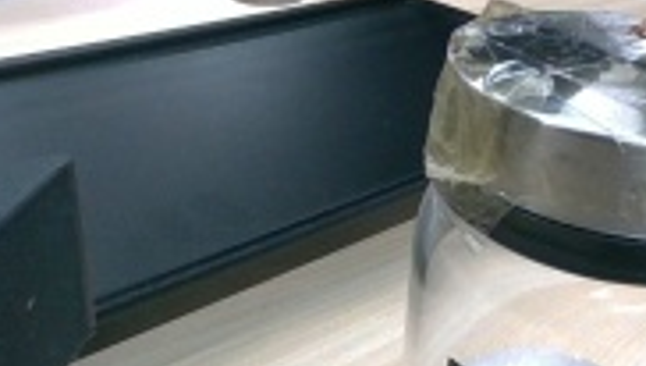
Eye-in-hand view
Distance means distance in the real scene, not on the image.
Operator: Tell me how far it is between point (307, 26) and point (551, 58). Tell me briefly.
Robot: Straight line: 306 millimeters.
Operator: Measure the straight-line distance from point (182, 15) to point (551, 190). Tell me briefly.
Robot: Straight line: 407 millimeters.
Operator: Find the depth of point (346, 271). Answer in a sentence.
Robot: It's 235 millimeters away.
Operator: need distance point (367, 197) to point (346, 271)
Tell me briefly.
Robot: About 28 millimeters, straight-line.
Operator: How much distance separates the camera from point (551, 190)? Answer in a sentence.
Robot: The camera is 99 millimeters from point (551, 190).
